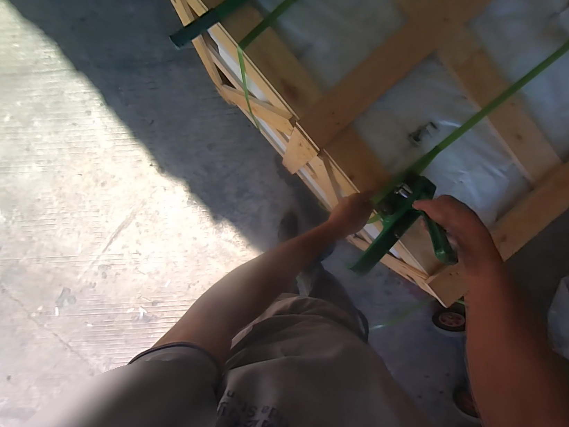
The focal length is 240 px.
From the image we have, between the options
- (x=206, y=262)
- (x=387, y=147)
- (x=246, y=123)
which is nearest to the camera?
(x=387, y=147)

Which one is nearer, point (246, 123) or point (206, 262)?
point (246, 123)

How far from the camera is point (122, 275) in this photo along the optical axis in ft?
4.756

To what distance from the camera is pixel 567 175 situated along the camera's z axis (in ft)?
1.872

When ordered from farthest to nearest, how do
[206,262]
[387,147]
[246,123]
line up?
1. [206,262]
2. [246,123]
3. [387,147]

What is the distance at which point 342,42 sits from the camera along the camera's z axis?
0.537m

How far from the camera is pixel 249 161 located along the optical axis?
1.360 meters

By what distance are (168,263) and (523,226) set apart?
1538 millimetres

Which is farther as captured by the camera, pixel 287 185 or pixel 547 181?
pixel 287 185

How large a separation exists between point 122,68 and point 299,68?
137.4 centimetres

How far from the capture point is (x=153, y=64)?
1451mm

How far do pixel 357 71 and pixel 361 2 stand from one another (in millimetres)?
144

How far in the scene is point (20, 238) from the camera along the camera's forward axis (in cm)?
142.9

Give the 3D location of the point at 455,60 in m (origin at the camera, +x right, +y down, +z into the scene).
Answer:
(0.384, -0.343, 0.546)

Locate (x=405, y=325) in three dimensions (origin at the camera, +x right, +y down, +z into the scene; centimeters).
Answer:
(71.4, 66.0, 143.6)

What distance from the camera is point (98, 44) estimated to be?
132.1cm

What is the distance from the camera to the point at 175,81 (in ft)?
4.408

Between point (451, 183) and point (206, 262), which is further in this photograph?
point (206, 262)

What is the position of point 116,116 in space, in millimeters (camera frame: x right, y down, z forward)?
(-924, -534, 1340)

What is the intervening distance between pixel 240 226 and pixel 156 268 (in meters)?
0.565

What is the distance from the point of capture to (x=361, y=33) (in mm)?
534

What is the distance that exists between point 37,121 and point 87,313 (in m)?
1.147

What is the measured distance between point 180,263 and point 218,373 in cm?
130.6
